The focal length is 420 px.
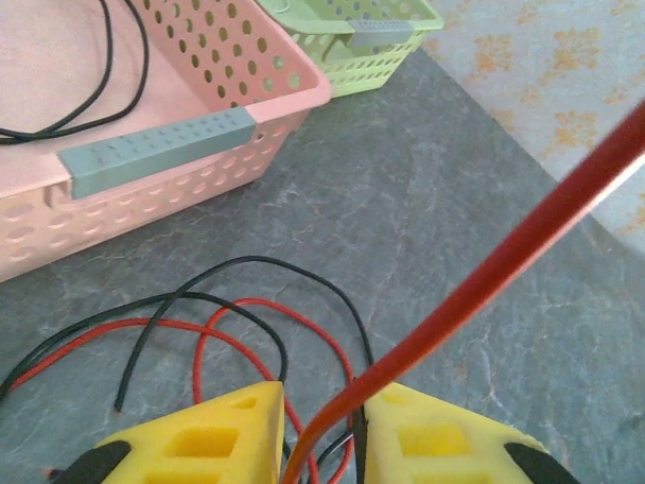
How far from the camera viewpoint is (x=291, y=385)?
0.214 metres

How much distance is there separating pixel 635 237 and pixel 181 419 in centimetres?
63.8

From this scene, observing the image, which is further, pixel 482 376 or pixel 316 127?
pixel 316 127

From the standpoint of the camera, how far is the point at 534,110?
548 mm

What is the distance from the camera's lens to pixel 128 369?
0.588 feet

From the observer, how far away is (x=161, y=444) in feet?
0.211

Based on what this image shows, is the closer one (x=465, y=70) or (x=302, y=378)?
(x=302, y=378)

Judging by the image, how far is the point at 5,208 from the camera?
0.439ft

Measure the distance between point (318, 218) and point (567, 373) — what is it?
0.228m

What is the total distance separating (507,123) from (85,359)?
0.574 m

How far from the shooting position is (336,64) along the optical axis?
311mm

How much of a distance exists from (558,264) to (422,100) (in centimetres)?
21.8

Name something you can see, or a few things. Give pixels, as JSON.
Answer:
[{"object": "red cable", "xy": [487, 271]}]

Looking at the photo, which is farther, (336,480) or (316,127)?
(316,127)

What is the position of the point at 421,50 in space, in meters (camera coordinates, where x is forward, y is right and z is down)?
(0.529, 0.125, -0.242)

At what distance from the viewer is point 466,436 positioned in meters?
0.066

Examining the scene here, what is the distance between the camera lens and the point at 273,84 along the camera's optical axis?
0.245 meters

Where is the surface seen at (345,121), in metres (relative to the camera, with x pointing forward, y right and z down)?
(0.364, 0.020, -0.105)
